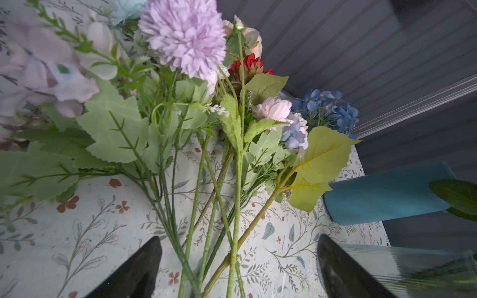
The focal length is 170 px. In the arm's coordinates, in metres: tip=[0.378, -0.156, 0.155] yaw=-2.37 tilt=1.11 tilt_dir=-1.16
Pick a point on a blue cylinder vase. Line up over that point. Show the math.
Blue cylinder vase: pixel (393, 194)
Where the gripper would land: (177, 250)
Error right in the picture ≈ 0.359 m
Error up in the picture ≈ 0.084 m
Picture right, in the arm's axes = (cos(yaw), sin(yaw)) = (cos(-2.37), sin(-2.37)) = (-0.717, -0.697)
Picture up, in the arm's axes = (-sin(yaw), cos(yaw)) = (0.697, -0.717)
Move = error right × picture right + error up × picture up = 0.359 × (-0.717, -0.697) + 0.084 × (0.697, -0.717) = (-0.199, -0.310) m
Goal = tip + move = (0.378, -0.156) + (-0.199, -0.310) = (0.179, -0.466) m
Length of the move = √((-0.199)² + (-0.310)²) = 0.368 m
Lined up to begin with (within 0.02 m)? 0.368 ≥ 0.02, so no
